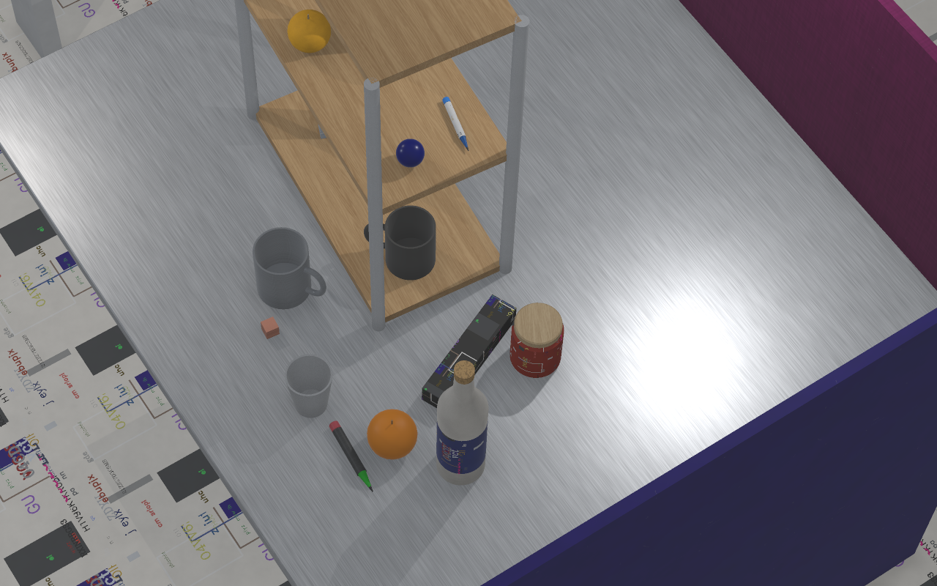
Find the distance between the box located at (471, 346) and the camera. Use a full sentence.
The camera sees the box located at (471, 346) at a depth of 3.48 metres.
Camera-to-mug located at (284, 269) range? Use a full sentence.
The mug located at (284, 269) is at a depth of 3.59 metres.
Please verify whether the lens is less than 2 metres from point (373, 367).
no
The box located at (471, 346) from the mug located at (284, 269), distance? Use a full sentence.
The mug located at (284, 269) lies at a distance from the box located at (471, 346) of about 0.34 metres.
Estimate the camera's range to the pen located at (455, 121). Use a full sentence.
Relative to the camera, the pen located at (455, 121) sits at a depth of 3.33 metres.
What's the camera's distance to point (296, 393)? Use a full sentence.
In this image, the depth of point (296, 393) is roughly 3.37 metres.
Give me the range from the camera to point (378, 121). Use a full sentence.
Seen from the camera, point (378, 121) lies at a depth of 3.04 metres.
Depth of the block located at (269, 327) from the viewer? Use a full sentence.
Along the camera's viewing axis, the block located at (269, 327) is 3.51 metres out.
